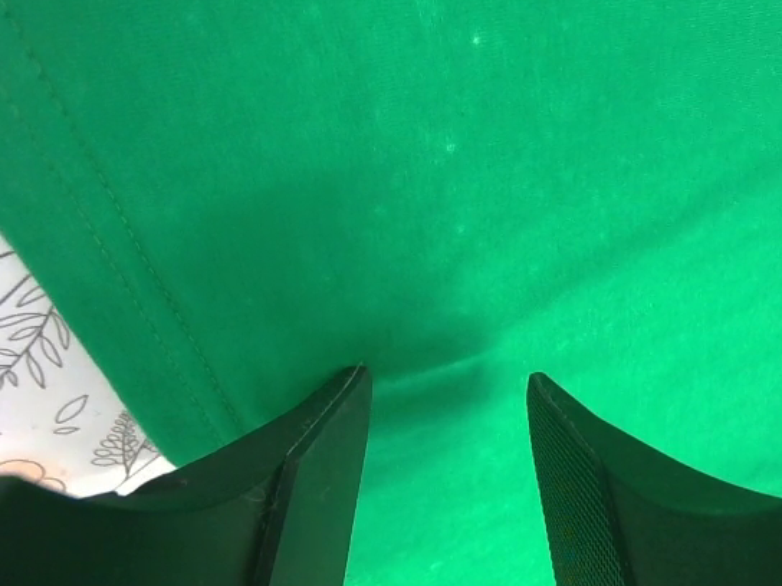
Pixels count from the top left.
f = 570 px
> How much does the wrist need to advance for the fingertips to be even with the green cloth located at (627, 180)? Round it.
~4 cm
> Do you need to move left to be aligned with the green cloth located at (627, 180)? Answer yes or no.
no
